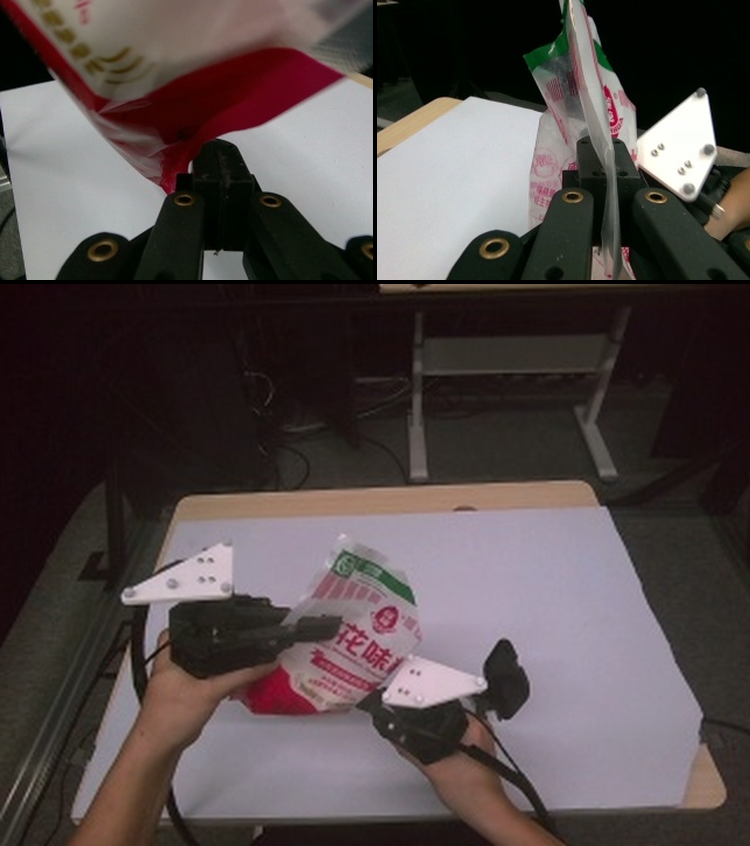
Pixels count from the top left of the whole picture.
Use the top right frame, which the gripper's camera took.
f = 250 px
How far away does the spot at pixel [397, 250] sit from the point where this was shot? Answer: 34.0 centimeters
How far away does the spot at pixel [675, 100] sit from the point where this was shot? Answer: 131.8 centimeters
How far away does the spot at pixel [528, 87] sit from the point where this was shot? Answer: 162.7 centimeters
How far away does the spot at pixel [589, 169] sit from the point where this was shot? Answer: 8.7 centimeters
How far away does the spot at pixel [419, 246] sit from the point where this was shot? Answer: 34.5 centimeters
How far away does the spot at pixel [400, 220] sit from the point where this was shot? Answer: 37.9 centimeters
